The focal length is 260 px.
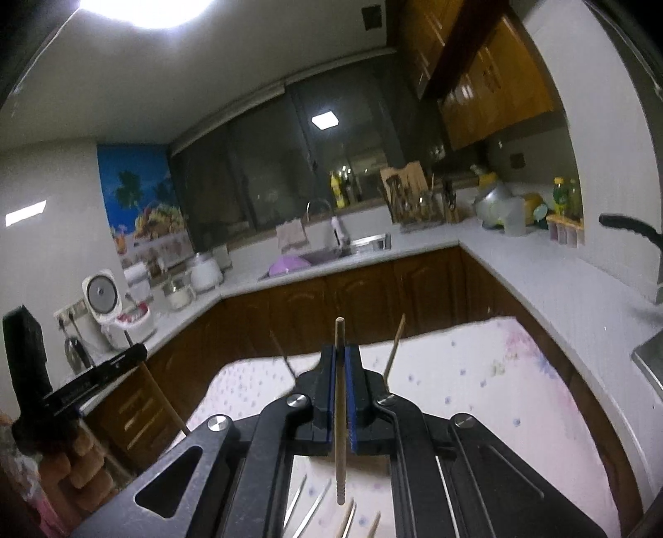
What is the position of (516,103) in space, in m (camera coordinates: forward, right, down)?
(0.554, 0.630, -0.636)

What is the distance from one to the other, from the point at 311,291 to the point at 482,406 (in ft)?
3.699

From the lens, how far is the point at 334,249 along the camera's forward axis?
174.7 cm

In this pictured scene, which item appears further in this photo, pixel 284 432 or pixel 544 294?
pixel 544 294

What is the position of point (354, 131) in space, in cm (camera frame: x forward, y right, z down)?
(168.6, 13.8, -115.5)

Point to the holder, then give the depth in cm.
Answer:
[373,466], 28.9 cm

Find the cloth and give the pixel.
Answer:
[308,505]

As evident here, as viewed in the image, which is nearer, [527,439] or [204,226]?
[527,439]

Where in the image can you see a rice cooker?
(112,306)

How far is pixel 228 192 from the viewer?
204.1cm

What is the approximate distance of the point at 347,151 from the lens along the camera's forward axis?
1747 millimetres

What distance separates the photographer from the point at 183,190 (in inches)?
81.62

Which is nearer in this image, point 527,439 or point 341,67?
point 527,439

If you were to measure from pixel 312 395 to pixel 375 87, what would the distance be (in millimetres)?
2138

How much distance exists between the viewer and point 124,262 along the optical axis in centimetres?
141.4

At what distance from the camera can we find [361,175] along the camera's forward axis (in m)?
1.776

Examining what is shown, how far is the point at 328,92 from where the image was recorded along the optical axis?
5.248 feet

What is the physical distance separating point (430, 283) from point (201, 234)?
208.5cm

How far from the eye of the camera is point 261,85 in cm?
155.9

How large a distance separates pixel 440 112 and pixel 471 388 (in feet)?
5.962
